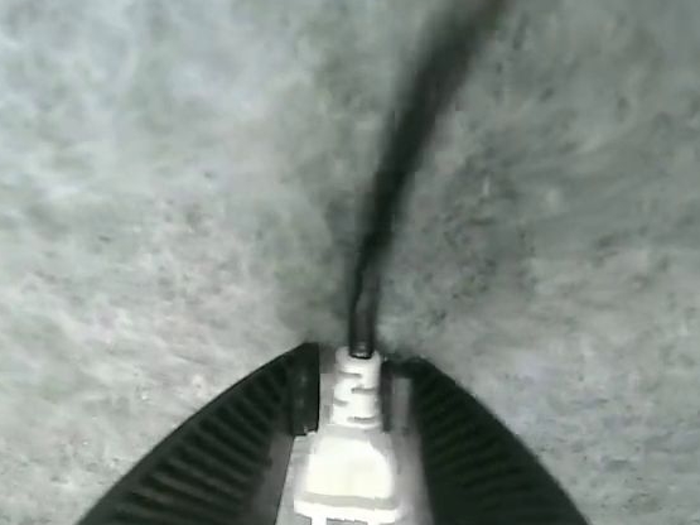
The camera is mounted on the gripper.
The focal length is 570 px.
**Question:** the depth at the white two-prong plug at pixel (352, 456)?
**Answer:** About 0.12 metres.

**Question:** the depth at the spot at pixel (197, 314)?
**Answer:** About 0.11 metres.

**Question:** the depth at the spot at pixel (390, 302)?
**Answer:** About 0.11 metres.

**Question:** the depth at the spot at pixel (466, 47)?
**Answer:** About 0.08 metres.

**Question:** the depth at the spot at pixel (99, 29)?
**Answer:** About 0.08 metres.

**Question:** the depth at the spot at pixel (6, 220)?
**Answer:** About 0.10 metres.

